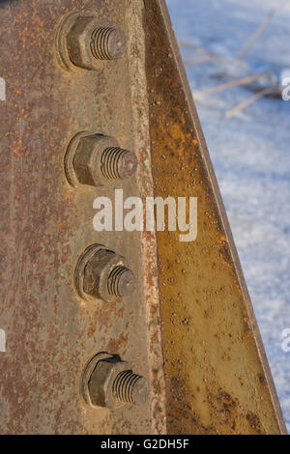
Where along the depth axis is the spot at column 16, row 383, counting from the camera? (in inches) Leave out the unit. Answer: 26.3
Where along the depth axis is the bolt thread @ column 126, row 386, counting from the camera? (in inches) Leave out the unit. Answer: 28.8
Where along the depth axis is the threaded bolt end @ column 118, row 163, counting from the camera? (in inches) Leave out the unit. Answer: 27.5
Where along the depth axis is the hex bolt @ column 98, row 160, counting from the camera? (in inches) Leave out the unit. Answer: 27.5
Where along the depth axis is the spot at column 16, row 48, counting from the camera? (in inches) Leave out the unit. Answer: 25.4
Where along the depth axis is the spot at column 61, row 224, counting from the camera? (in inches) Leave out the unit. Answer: 27.4
